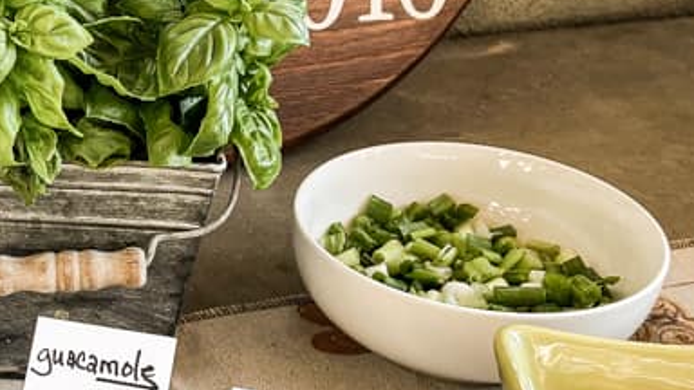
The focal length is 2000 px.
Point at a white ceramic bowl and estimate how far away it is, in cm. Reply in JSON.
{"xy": [499, 203], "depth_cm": 93.7}
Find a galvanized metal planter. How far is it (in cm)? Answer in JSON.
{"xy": [56, 253], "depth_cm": 81.3}
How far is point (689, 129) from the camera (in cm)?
112.9
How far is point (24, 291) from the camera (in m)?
0.815
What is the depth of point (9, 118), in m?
0.746
